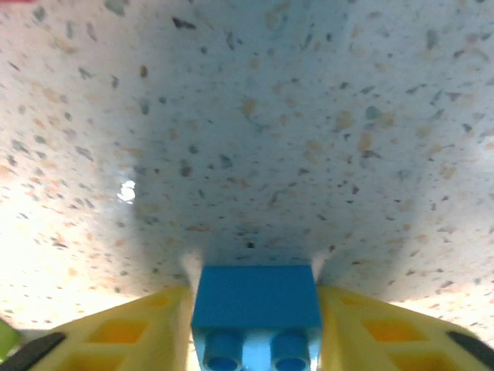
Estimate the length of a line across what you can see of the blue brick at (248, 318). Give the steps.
Real size ≈ 3.1 cm
Edge pixels: (192, 318), (320, 318)
Apparent size = 320 - 192 = 128 px
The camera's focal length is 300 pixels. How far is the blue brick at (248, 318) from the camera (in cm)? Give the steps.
Distance from the camera = focal length * real size / apparent size = 300 * 3.1 / 128 = 7.3 cm
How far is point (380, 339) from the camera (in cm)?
7.1
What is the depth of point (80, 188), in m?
0.074
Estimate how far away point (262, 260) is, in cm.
8.5
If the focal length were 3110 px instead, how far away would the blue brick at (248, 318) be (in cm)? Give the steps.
Distance from the camera = focal length * real size / apparent size = 3110 * 3.1 / 128 = 75.3 cm
